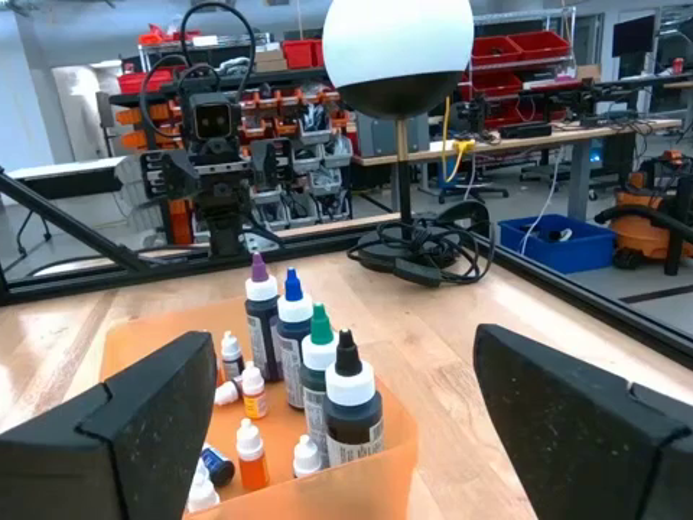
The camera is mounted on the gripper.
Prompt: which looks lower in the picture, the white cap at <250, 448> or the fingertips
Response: The white cap at <250, 448>

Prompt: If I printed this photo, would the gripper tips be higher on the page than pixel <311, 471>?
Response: Yes

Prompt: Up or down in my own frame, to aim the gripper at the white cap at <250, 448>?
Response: Down

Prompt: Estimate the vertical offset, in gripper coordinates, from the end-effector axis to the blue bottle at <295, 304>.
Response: 10.0 cm down

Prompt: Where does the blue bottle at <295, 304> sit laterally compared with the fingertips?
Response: 1.6 cm to the left

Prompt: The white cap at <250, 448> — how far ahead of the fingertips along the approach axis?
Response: 13.9 cm

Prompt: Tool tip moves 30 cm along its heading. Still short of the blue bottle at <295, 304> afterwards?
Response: No

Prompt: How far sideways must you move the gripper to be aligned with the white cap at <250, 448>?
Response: 4.3 cm to the left

